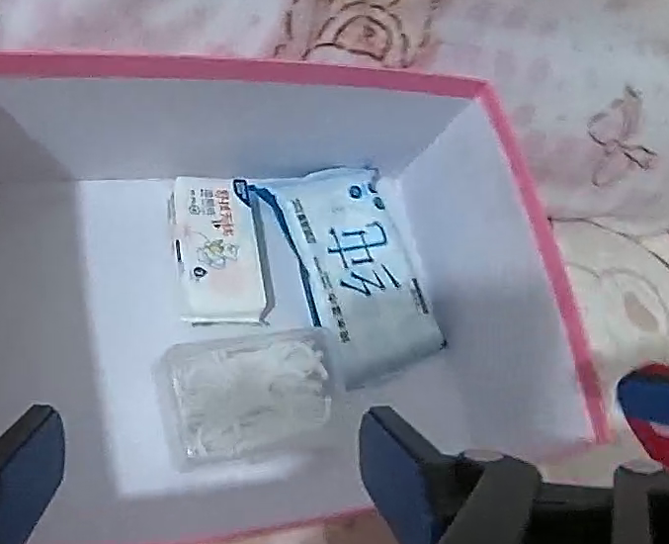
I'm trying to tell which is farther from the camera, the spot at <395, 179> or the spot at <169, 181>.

spot at <395, 179>

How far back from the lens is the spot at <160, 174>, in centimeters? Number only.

39.3

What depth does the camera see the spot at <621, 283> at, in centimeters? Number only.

52.9

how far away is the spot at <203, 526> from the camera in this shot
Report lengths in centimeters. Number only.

33.4

